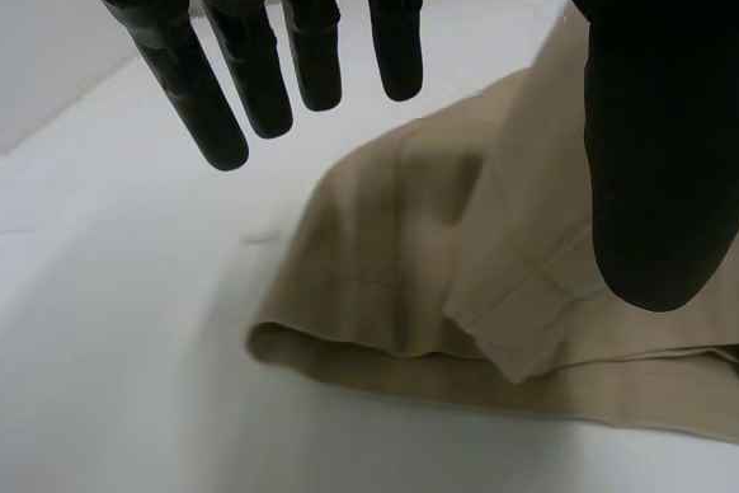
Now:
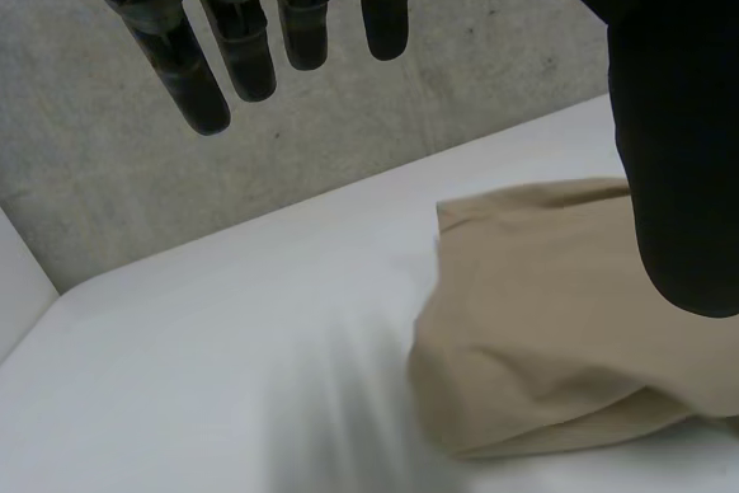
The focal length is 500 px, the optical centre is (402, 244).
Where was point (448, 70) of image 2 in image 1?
out of view
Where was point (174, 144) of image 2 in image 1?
out of view
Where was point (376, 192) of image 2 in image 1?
out of view
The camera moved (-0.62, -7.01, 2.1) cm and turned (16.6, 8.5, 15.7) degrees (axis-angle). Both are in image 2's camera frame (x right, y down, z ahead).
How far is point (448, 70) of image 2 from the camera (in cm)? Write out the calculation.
Same point in image 1: out of view, so can't triangulate
Estimated depth ≈ 72.2 cm
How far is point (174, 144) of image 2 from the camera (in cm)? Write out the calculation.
Same point in image 1: out of view, so can't triangulate
Estimated depth ≈ 66.4 cm
